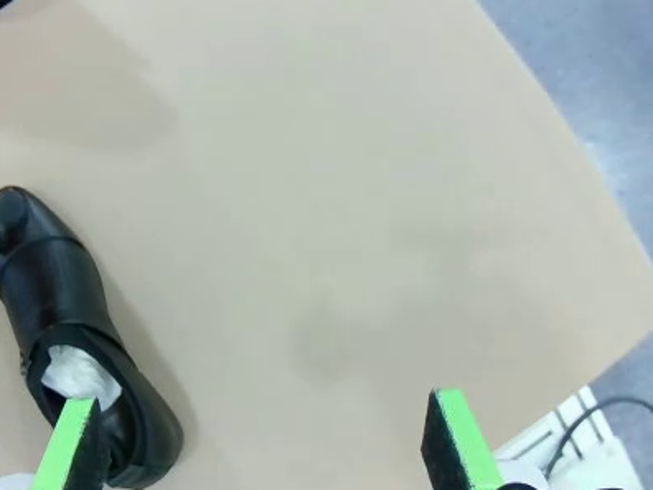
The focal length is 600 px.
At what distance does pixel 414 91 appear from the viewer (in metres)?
0.506

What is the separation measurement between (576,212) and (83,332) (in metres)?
0.408

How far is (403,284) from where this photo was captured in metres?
0.483

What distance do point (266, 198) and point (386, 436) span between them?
217 millimetres

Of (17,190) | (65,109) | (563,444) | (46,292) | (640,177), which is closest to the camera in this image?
(46,292)

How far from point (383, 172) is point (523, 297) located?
0.157 metres

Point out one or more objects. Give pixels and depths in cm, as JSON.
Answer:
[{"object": "lone shoe", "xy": [68, 332], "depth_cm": 38.2}, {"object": "tabletop", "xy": [389, 159], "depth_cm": 49.7}]

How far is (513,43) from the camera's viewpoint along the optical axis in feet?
4.840

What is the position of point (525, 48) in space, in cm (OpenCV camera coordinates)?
(53.3, -51.0, 147.3)

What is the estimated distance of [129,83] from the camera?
19.86 inches

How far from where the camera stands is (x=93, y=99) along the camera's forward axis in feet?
1.647

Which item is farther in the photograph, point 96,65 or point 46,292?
point 96,65

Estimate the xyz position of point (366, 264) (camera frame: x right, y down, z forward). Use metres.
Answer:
(0.033, 0.016, 0.485)

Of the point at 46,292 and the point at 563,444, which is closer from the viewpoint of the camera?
the point at 46,292

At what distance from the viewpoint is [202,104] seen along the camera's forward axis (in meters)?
0.502

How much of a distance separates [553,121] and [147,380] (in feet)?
1.325

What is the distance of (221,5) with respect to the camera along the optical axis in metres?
0.516

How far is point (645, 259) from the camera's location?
1.603 ft
